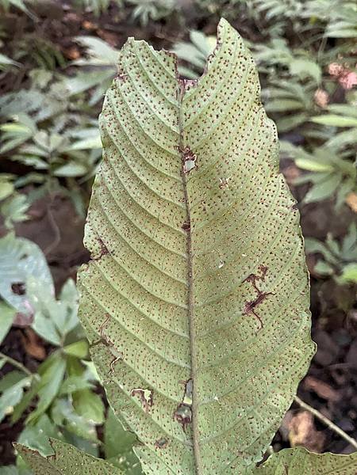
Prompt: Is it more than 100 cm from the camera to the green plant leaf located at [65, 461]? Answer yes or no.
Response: no

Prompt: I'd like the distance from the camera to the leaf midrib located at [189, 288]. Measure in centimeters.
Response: 43.7 cm

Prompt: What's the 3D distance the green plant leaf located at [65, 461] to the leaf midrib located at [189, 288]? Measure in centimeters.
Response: 12.9 cm

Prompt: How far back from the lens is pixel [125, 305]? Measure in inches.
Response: 17.4 in

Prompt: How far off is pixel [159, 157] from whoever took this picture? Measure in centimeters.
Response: 42.6 cm

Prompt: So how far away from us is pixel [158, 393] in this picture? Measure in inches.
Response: 17.6 in

